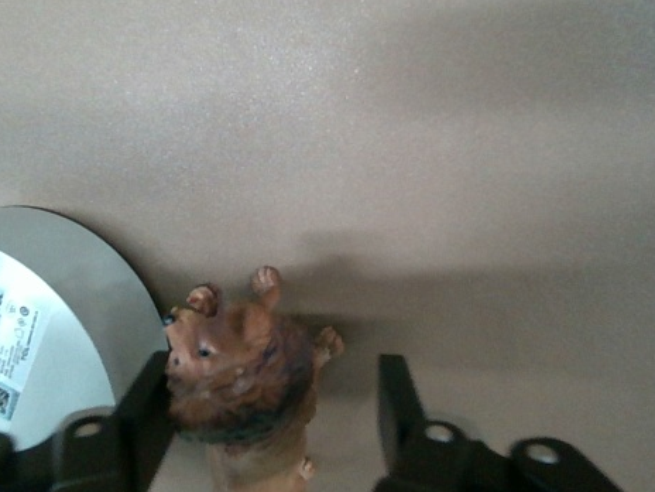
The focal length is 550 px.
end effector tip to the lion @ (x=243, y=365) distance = 0.045 metres
